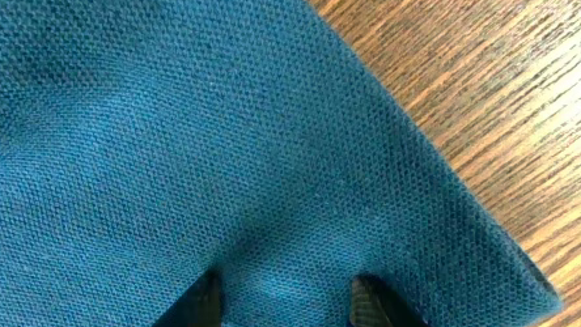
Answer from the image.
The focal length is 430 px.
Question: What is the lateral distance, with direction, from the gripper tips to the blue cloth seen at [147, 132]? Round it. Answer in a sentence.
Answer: The lateral shift required before the jaws line up with the blue cloth seen at [147, 132] is 3 centimeters left.

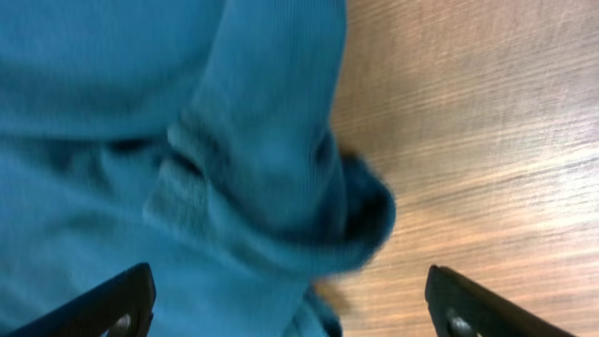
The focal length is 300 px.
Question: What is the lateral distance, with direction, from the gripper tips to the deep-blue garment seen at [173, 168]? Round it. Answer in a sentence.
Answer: The lateral shift required before the jaws line up with the deep-blue garment seen at [173, 168] is 6 centimeters left.

